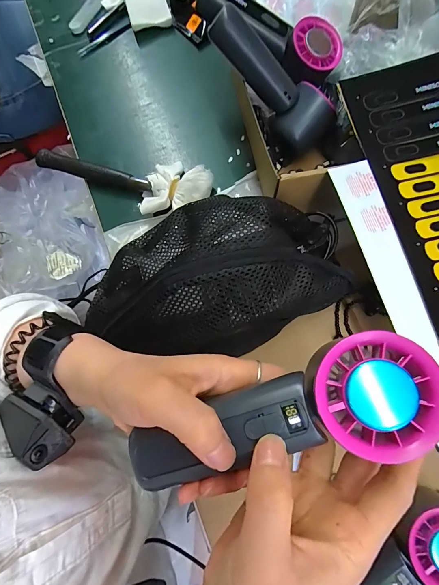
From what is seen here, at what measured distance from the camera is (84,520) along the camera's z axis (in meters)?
0.219

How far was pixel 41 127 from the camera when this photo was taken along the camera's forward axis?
672 mm

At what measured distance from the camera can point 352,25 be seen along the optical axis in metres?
0.354

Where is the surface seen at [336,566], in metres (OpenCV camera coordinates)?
(0.051, 0.120, 0.135)

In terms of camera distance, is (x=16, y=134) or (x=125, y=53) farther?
(x=16, y=134)

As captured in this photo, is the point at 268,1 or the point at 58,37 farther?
the point at 58,37

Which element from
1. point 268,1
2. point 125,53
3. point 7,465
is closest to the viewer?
point 7,465

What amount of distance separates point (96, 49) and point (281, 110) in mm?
304

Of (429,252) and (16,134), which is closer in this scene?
(429,252)

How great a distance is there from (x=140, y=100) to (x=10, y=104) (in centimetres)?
38.2

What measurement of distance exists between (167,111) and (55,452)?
0.396 metres

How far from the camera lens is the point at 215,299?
30.0 centimetres

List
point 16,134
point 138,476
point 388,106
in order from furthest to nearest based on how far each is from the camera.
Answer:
point 16,134 > point 388,106 > point 138,476

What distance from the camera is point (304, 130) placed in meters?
0.329

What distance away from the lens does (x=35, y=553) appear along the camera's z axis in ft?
0.610

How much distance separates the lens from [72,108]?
16.48 inches

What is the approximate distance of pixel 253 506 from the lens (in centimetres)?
13.5

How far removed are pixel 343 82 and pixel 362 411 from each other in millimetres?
307

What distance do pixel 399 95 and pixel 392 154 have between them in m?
0.064

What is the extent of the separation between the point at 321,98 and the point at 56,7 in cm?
43.7

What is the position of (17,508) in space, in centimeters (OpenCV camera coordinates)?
(-11.7, 12.5, 17.7)

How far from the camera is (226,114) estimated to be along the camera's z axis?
0.398 m

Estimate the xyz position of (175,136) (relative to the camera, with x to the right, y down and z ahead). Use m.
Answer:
(-0.057, -0.198, 0.394)
